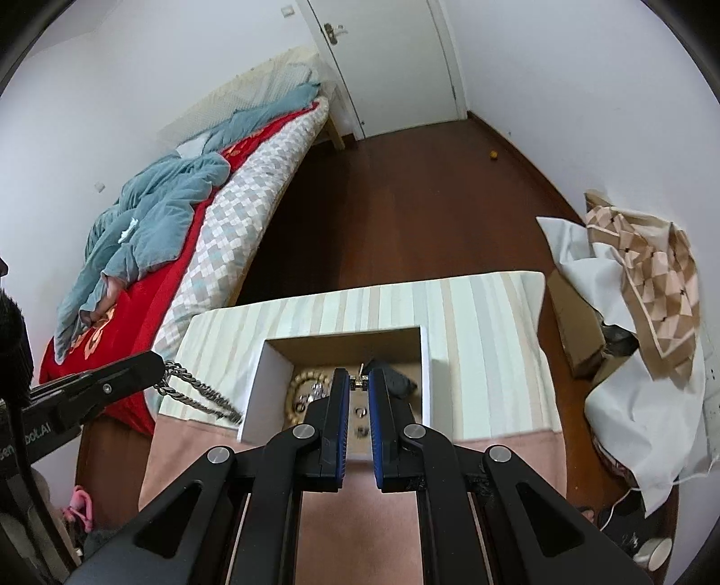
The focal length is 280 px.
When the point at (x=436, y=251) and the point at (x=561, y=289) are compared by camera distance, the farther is the point at (x=436, y=251).
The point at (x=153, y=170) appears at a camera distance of 82 cm.
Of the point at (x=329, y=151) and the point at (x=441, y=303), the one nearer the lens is the point at (x=441, y=303).
